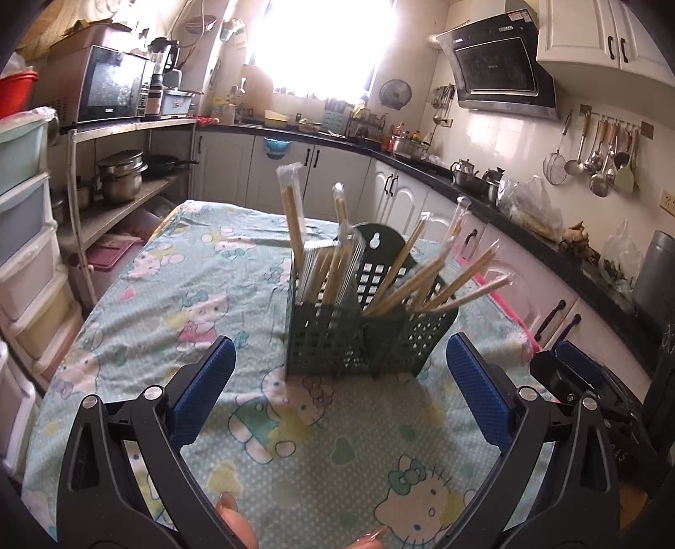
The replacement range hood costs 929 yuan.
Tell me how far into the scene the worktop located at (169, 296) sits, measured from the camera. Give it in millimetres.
Approximately 311 mm.

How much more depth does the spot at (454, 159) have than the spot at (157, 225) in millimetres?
The spot at (454, 159) sits 536 mm further back.

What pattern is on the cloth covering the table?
It has cartoon cat characters and hearts on a pale blue-green background with small white dots.

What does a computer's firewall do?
It monitors network traffic and blocks connections that its rules do not allow.

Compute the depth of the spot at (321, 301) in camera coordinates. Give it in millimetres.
Depth: 226 mm.

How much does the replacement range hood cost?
The replacement range hood costs 929 yuan.

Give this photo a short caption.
Robot gripper facing a basket in a kitchen

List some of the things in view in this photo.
Microwave, range hood, cabinets, pots, hanging utensils, plastic drawers

